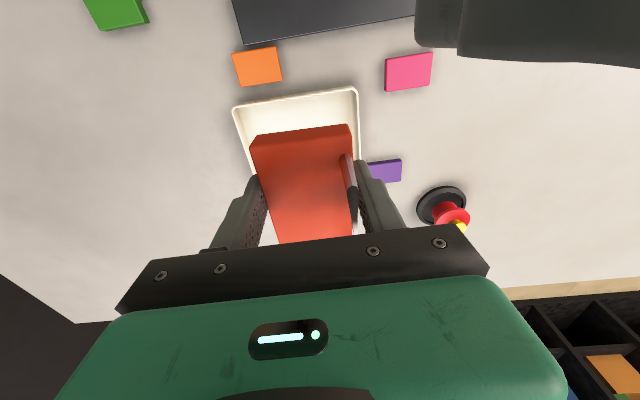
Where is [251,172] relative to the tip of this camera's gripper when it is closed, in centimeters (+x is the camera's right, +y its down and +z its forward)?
(-11.5, -3.4, 23.8)

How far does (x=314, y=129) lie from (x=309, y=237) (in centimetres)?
7.8

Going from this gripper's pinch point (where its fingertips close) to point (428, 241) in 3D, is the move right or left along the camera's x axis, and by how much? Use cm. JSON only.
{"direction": "right", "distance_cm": 4.2}

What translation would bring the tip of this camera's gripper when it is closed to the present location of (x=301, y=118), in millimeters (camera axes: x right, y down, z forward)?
(-21, -110, 182)

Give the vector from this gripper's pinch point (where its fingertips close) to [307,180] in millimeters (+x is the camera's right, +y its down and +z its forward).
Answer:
(0, 3, -23)

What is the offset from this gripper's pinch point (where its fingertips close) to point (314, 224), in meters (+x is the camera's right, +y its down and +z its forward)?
(0.004, 0.033, -0.002)

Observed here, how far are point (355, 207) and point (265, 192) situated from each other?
0.07m

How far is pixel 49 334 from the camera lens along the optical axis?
888 mm

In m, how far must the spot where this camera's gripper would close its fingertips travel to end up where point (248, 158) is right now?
0.23

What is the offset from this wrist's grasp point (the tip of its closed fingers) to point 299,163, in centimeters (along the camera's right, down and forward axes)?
(-0.5, -0.6, -3.0)

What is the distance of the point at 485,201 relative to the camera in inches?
17.28

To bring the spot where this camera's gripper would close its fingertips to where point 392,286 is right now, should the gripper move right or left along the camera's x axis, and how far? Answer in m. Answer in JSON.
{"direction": "right", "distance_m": 0.027}

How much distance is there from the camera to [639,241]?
1.647 ft

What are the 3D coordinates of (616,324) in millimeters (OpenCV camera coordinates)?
(2675, 1123, 2030)

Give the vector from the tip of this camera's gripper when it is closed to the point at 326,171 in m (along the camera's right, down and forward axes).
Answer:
(0.012, -0.002, -0.026)

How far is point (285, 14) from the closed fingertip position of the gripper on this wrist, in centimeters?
23.2

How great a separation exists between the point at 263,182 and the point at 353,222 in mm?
64

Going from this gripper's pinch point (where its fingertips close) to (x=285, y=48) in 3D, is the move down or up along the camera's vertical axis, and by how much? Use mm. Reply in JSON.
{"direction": "up", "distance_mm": 185}

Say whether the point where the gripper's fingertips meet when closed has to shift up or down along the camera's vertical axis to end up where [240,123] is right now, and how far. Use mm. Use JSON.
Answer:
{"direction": "up", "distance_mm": 100}

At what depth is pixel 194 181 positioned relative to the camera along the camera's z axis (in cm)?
41.2
